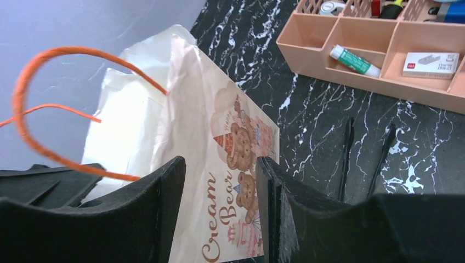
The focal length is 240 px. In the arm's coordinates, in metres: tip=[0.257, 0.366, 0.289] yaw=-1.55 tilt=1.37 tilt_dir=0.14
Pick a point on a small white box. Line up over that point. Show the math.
Small white box: at (428, 65)
Spot straight below the gripper: (317, 211)
Error right in the image ≈ 0.187 m
Error up in the image ≈ 0.167 m
Image right, in the arm's axes = (cos(yaw), sin(yaw)) = (cos(-1.55), sin(-1.55)) = (0.021, -1.000)
Image up, in the arm's axes = (-sin(yaw), cos(yaw)) = (1.000, 0.021)
Move = error right · image right + error up · image up = 0.187 · (0.021, -1.000) + 0.167 · (1.000, 0.021) = (0.171, -0.183) m
Goal = tip + move = (0.257, 0.366) + (0.171, -0.183) = (0.428, 0.183) m
Length of the move = √(0.171² + (-0.183)²) = 0.250 m
Lined up before the move (within 0.02 m)? 0.250 ≥ 0.02, so no
